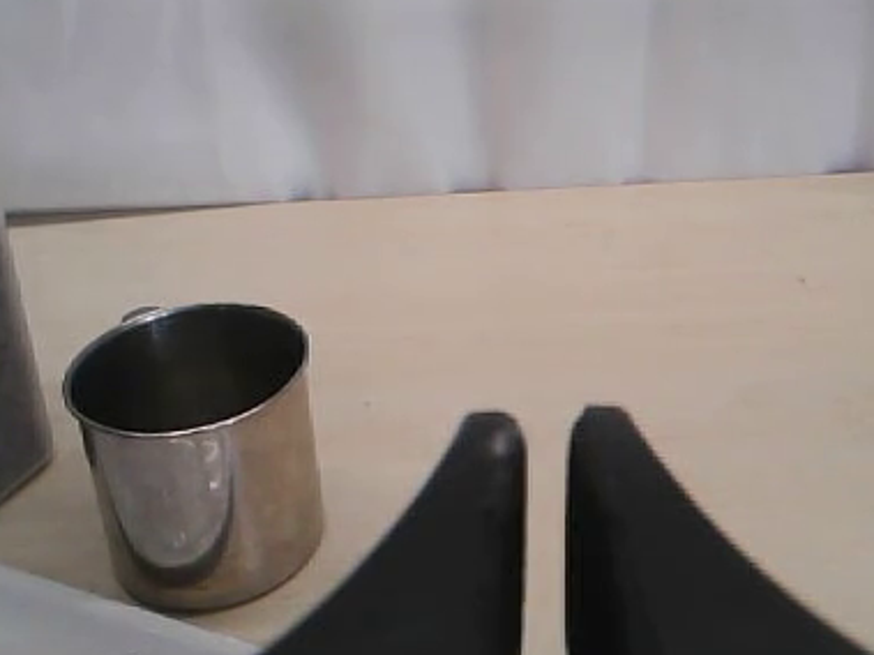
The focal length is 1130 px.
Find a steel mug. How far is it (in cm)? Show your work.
Pixel: (190, 400)
Edges: (180, 308), (206, 609)
Size in pixels = sqrt((206 - 180)^2 + (609 - 308)^2) = 302 px
Actual size ≈ 11.0 cm
Depth = focal length * actual size / size in pixels = 1130 * 11.0 / 302 = 41.2 cm
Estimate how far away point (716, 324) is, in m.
0.58
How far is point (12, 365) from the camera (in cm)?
45.0
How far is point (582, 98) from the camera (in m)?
0.70
